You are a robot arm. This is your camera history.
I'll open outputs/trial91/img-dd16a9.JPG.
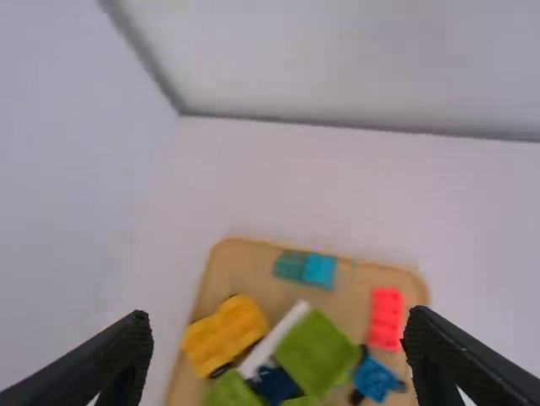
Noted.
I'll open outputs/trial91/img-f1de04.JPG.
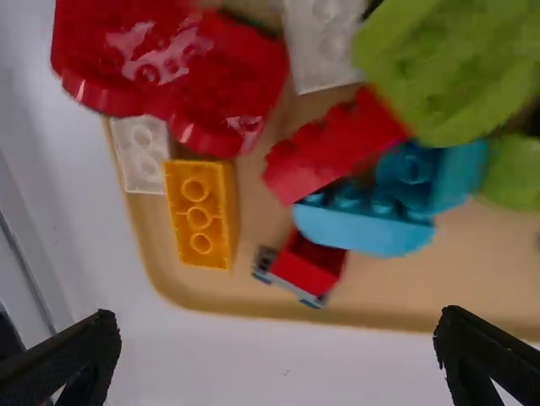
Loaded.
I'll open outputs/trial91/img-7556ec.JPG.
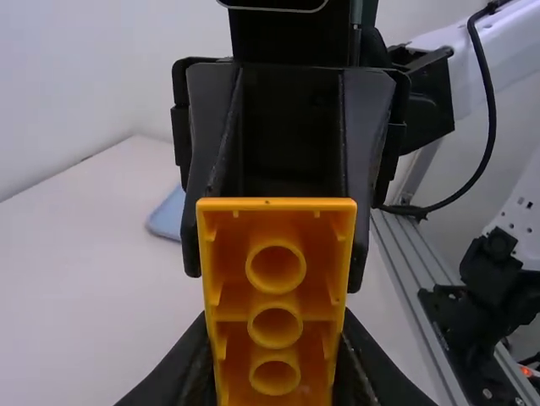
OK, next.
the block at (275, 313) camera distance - 3 inches
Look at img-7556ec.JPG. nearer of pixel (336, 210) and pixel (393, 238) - pixel (336, 210)
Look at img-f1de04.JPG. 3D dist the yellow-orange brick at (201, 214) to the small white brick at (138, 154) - 2 inches
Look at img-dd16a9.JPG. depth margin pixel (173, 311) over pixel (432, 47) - 3 inches
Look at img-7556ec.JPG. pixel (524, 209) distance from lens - 14 inches
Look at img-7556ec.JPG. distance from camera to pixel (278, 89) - 5 inches
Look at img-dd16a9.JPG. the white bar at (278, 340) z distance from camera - 13 inches
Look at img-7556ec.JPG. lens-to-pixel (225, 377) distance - 3 inches
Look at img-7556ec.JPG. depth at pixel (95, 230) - 20 inches
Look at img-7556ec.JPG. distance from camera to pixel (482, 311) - 16 inches
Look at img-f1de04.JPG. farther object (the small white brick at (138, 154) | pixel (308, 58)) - the small white brick at (138, 154)
